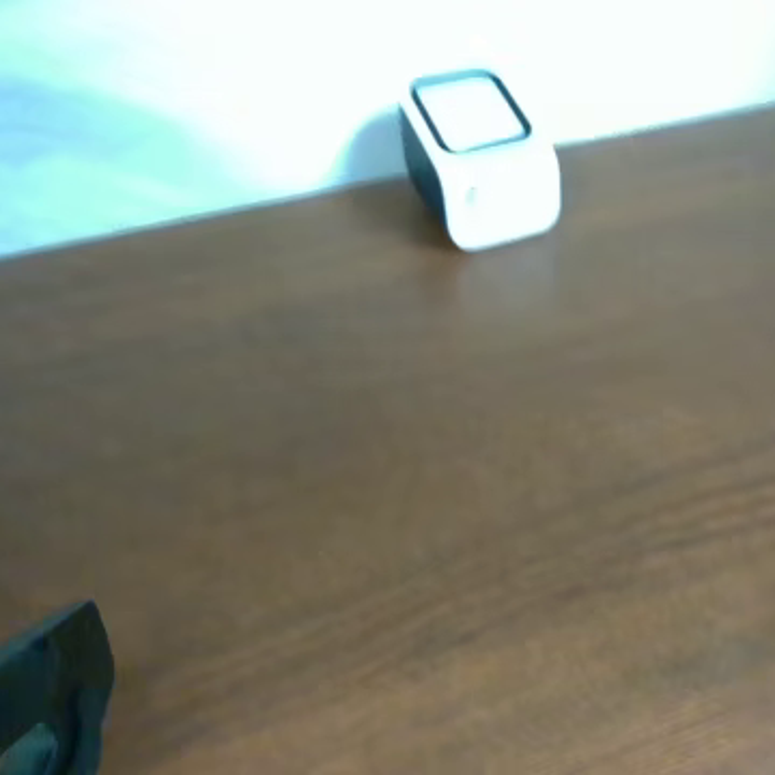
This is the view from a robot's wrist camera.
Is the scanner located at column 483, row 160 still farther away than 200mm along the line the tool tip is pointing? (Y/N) Y
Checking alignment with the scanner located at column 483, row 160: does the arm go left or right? right
